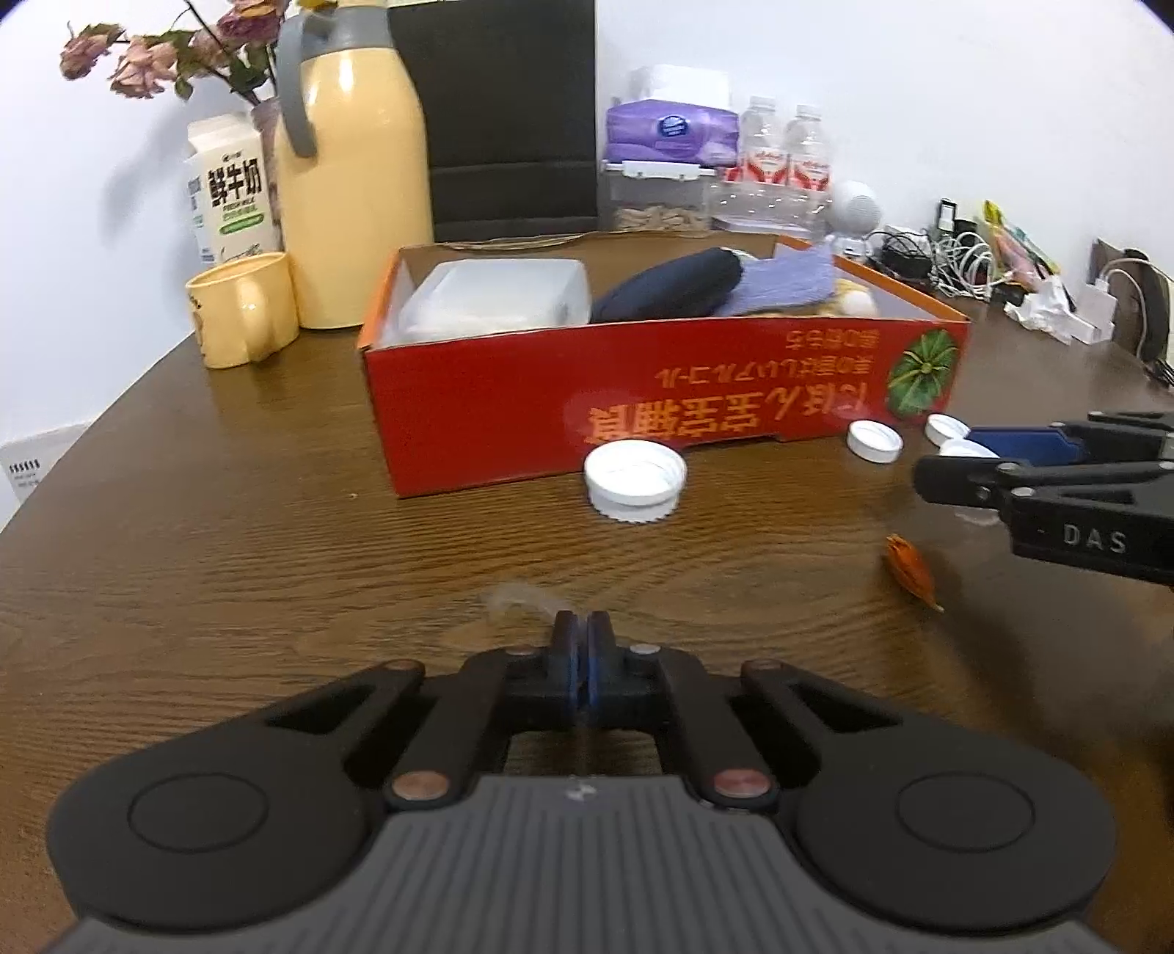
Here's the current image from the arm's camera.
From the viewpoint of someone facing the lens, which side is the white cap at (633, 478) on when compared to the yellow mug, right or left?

Left.

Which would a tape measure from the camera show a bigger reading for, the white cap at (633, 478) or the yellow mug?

The yellow mug.

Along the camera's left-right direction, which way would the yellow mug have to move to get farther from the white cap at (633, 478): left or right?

Left.

